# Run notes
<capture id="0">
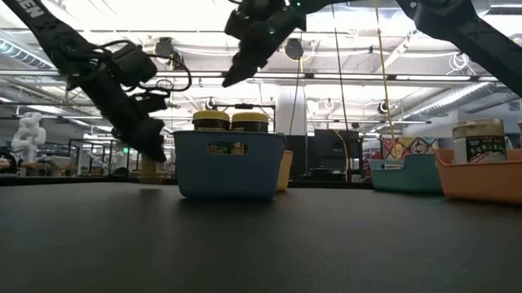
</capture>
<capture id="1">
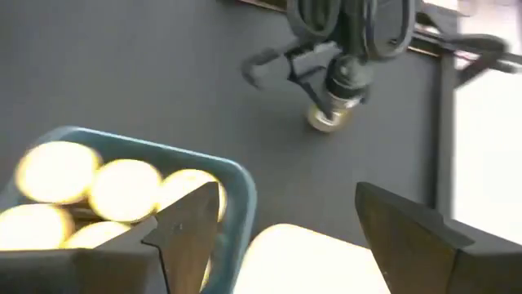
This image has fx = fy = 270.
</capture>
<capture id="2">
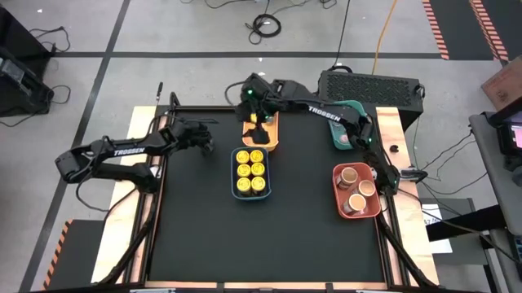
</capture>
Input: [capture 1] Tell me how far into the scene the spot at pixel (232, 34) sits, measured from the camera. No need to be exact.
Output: Roughly 39 centimeters from the viewpoint.
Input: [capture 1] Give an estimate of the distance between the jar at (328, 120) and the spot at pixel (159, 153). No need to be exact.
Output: ~20 centimeters
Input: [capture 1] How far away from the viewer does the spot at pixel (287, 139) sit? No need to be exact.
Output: 35 centimeters or so.
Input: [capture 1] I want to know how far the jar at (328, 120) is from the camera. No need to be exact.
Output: Depth: 34 centimeters.
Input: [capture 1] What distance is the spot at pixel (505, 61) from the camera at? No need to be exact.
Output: Its depth is about 42 centimeters.
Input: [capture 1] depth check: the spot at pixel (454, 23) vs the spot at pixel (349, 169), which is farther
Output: That would be the spot at pixel (454, 23).
